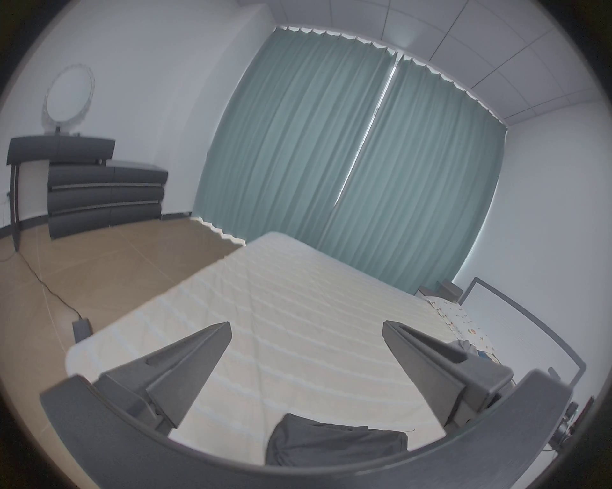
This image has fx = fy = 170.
Depth estimate for the point at (263, 143), please. Measure in feet. 5.2 ft or so.
which one is more distant the point at (382, 353) or the point at (331, 303) I'd go with the point at (331, 303).
Which is further into the scene, the point at (418, 124) or the point at (241, 122)? the point at (241, 122)
